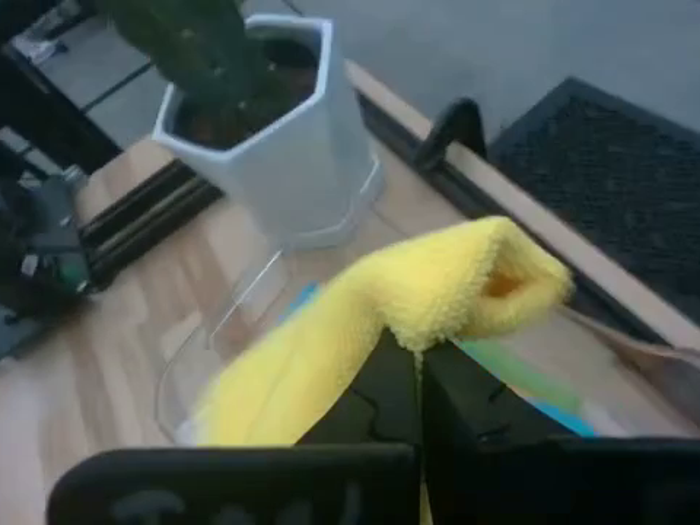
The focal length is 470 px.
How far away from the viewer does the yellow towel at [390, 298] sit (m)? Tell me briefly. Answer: 0.100 m, roughly.
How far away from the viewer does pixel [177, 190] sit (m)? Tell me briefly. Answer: 0.494 m, roughly.
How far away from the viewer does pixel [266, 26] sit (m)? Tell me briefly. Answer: 0.296 m, roughly.
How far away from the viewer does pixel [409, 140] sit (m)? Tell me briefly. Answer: 0.409 m, roughly.
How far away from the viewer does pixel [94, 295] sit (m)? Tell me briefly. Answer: 0.478 m, roughly.
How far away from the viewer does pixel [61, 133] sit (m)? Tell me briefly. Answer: 0.669 m, roughly.
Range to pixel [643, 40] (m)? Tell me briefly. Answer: 1.253 m.
